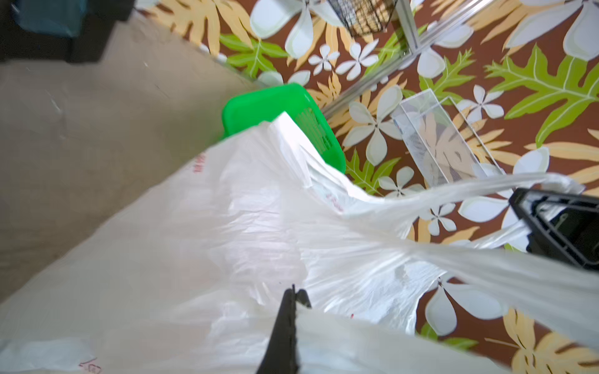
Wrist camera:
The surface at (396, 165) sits 70.7 centimetres from the camera.
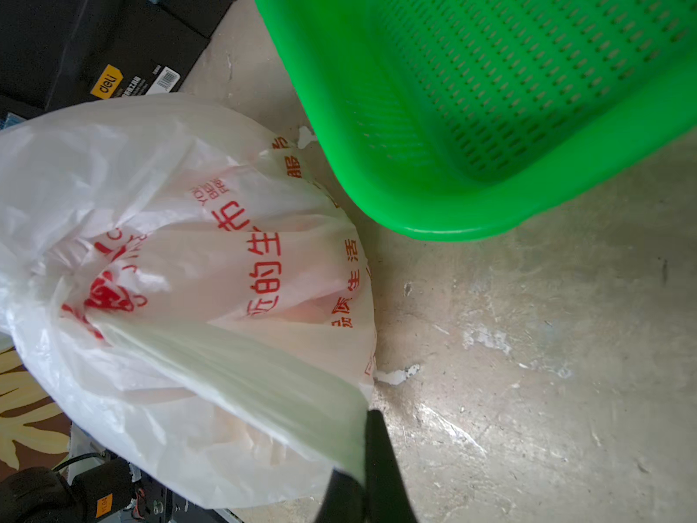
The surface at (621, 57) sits 15.1 centimetres from the camera.
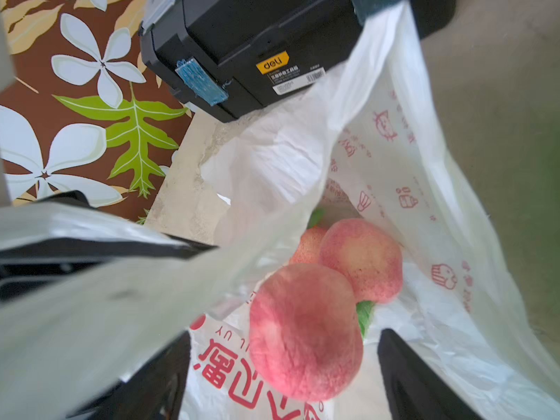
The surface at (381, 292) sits 17.4 centimetres from the camera.
